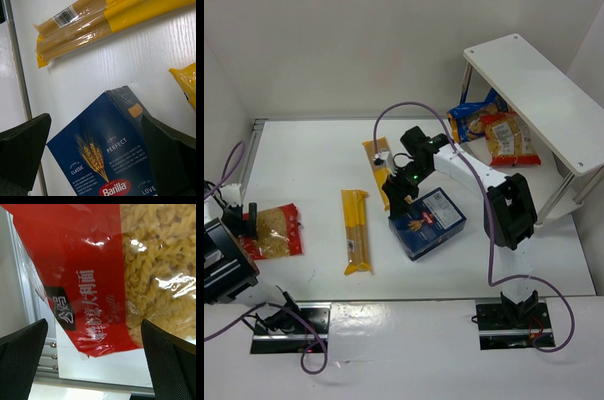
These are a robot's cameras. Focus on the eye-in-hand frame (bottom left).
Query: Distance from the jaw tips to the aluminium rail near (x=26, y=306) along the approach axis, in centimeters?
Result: Around 5 centimeters
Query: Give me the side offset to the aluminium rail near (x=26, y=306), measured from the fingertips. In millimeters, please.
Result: Left 94 millimeters
